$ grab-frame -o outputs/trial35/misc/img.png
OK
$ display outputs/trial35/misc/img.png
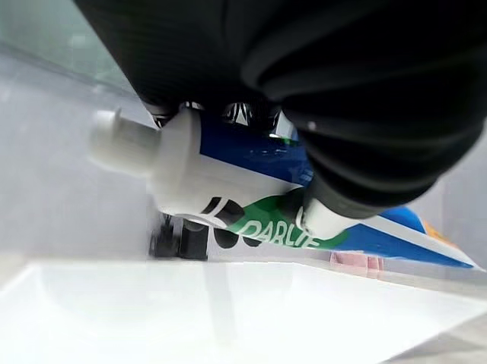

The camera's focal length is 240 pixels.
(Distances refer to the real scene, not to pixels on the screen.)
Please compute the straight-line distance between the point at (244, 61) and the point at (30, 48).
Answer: The point at (30, 48) lies at a distance from the point at (244, 61) of about 20.2 inches.
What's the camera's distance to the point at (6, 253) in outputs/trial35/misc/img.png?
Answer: The camera sees the point at (6, 253) in outputs/trial35/misc/img.png at a depth of 13.6 inches.
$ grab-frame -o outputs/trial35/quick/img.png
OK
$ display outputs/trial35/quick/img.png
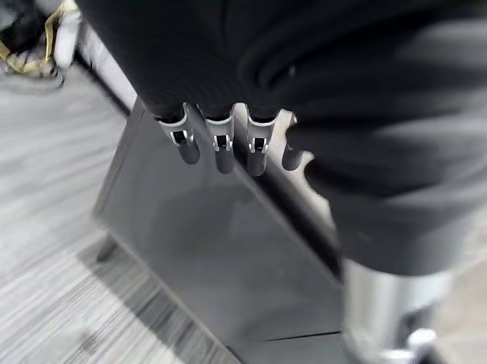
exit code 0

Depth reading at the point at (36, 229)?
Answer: The point at (36, 229) sits 22.8 inches from the camera.
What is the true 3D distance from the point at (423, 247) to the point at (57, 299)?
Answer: The segment joining the point at (423, 247) and the point at (57, 299) has a length of 28.1 inches.
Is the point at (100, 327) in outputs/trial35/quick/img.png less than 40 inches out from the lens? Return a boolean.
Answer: True
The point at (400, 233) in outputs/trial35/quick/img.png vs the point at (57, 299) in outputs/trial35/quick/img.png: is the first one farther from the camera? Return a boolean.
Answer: False
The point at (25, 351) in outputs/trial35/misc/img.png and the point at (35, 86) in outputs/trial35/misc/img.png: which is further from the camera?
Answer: Between the point at (25, 351) in outputs/trial35/misc/img.png and the point at (35, 86) in outputs/trial35/misc/img.png, the more distant from the lens is the point at (35, 86) in outputs/trial35/misc/img.png.
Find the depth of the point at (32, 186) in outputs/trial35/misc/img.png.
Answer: The point at (32, 186) in outputs/trial35/misc/img.png lies at roughly 14.7 inches from the camera.
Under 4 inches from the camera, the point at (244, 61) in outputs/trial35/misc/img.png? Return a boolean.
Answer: True
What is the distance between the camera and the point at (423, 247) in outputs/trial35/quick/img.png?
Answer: The point at (423, 247) in outputs/trial35/quick/img.png has a depth from the camera of 2.5 inches.
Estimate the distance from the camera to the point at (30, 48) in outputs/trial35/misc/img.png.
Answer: The estimated depth of the point at (30, 48) in outputs/trial35/misc/img.png from the camera is 15.0 inches.
